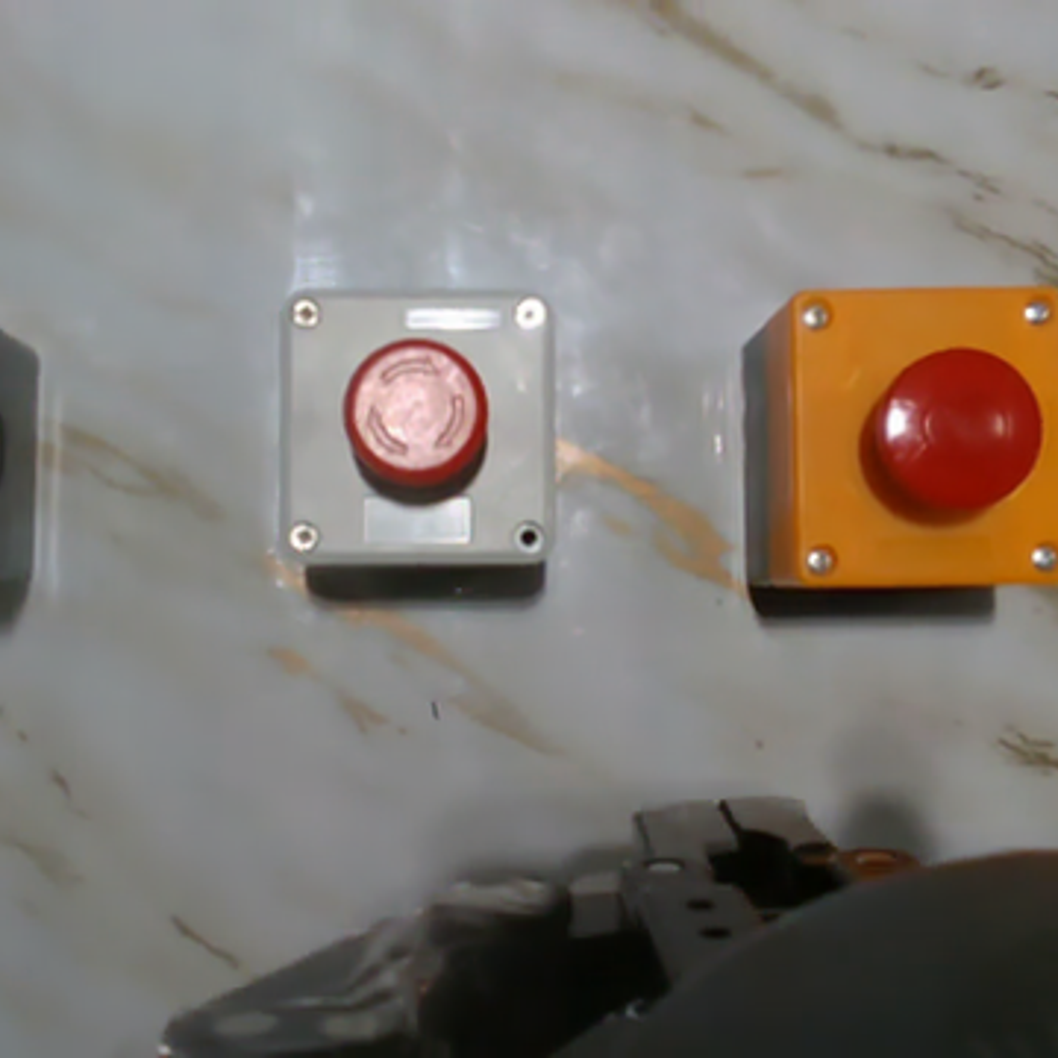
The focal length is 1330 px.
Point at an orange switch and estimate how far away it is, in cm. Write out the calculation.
Pixel: (906, 380)
Edge pixels: (907, 292), (911, 586)
Size in pixels = sqrt((911 - 907)**2 + (586 - 292)**2) = 294 px
True size ~ 7.7 cm
Distance = focal length * true size / size in pixels = 1330 * 7.7 / 294 = 34.8 cm
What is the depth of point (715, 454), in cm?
41.2
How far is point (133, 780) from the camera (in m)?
0.401
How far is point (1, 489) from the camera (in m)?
0.375
